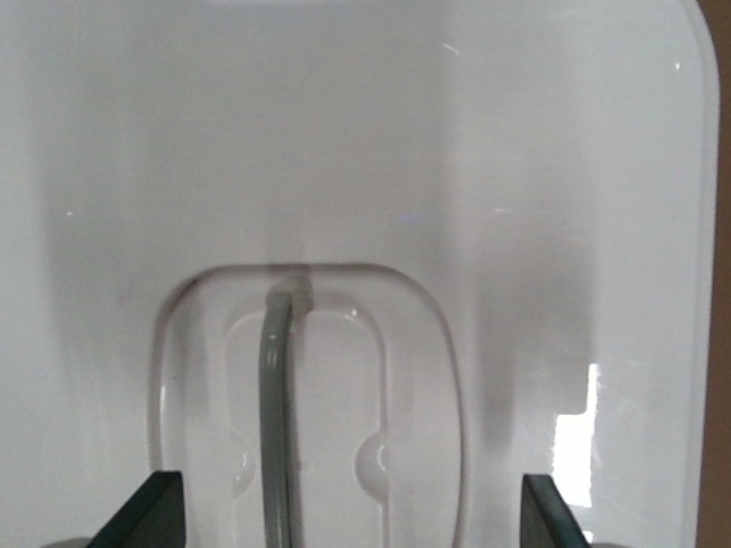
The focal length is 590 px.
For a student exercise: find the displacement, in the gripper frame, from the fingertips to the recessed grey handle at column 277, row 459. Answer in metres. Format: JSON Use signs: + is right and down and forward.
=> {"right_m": -0.023, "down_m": -0.009, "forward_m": 0.011}
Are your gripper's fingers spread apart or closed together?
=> Spread apart.
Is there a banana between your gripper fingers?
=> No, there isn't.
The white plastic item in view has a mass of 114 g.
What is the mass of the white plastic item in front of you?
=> The white plastic item has a mass of 114 g.
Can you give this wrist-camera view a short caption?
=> A glossy white plastic surface with a grey bar set in a rounded recess, seen above two dark gripper fingertips.
